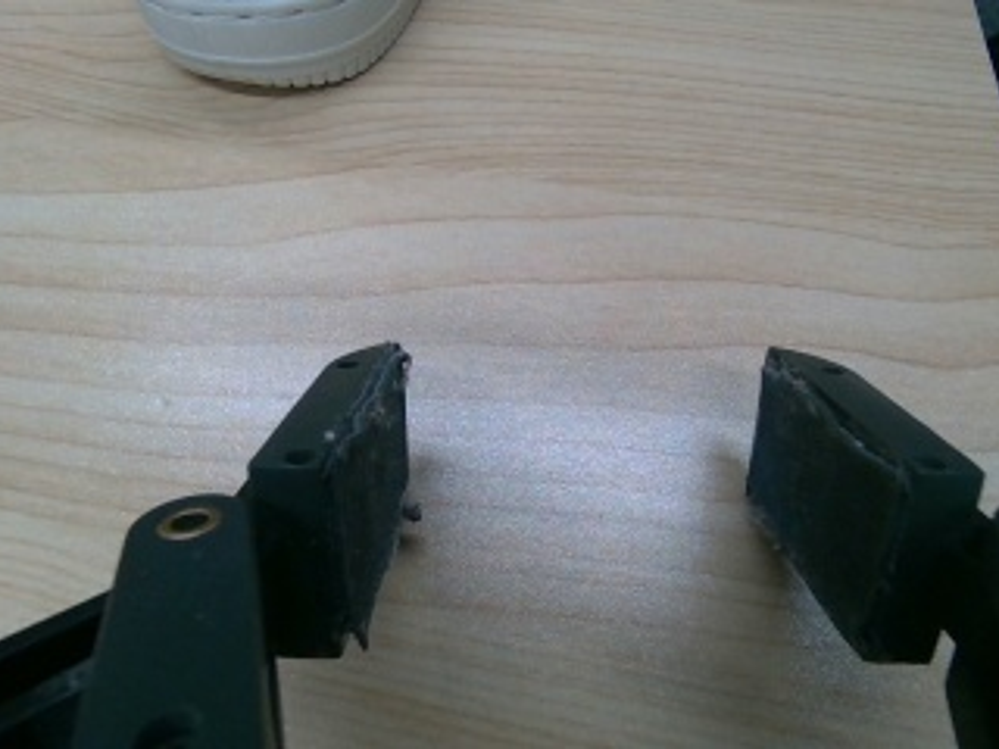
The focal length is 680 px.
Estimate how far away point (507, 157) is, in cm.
14.2
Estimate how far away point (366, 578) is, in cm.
7.4
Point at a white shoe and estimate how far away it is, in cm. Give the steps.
Location: (266, 42)
Edge pixels: (160, 43), (388, 43)
Span in the image = 388 - 160 = 228 px
Real span ~ 4.8 cm
Distance = focal length * real span / span in the image = 680 * 4.8 / 228 = 14.3 cm
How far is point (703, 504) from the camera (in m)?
0.11
